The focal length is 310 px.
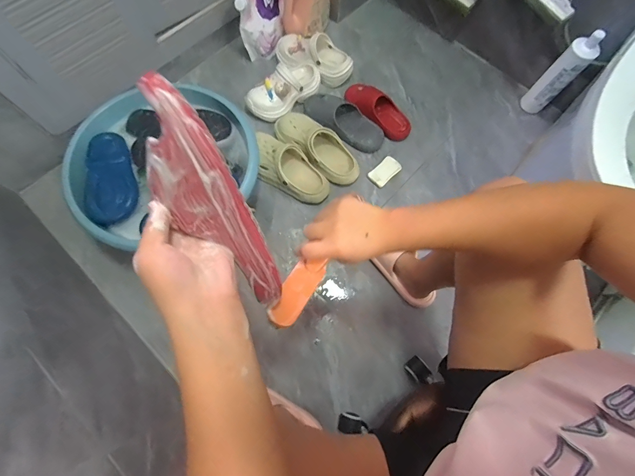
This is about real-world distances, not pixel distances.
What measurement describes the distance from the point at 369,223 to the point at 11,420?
462 millimetres

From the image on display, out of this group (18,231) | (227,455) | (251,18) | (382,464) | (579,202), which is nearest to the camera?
(227,455)

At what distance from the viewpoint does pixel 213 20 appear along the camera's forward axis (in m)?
1.03

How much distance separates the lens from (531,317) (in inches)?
16.01

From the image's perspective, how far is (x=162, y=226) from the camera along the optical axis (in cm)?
26.7

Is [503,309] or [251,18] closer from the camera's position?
[503,309]

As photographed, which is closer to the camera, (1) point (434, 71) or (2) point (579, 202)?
(2) point (579, 202)

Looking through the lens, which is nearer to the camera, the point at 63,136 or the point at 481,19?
the point at 63,136

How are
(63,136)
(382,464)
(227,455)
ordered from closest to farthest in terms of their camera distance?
1. (227,455)
2. (382,464)
3. (63,136)

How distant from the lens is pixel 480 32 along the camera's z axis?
111.4cm

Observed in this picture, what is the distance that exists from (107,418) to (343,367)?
51.2 centimetres

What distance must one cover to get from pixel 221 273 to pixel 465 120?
1.04 meters

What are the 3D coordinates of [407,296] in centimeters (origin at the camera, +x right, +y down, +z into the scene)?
(24.2, 15.7, 84.4)

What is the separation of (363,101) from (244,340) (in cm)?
94.7

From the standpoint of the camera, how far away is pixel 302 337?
82.0cm

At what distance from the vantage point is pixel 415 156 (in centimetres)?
98.6

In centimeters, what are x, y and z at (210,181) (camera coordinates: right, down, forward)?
(-9.2, -4.8, 26.9)

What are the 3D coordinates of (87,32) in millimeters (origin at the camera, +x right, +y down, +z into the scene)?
(-552, -493, 754)

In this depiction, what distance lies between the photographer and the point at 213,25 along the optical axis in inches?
40.73

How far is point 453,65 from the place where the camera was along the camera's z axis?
1.14 meters

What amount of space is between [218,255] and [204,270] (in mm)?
23

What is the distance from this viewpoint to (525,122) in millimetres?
1057

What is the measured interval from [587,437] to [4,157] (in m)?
1.18
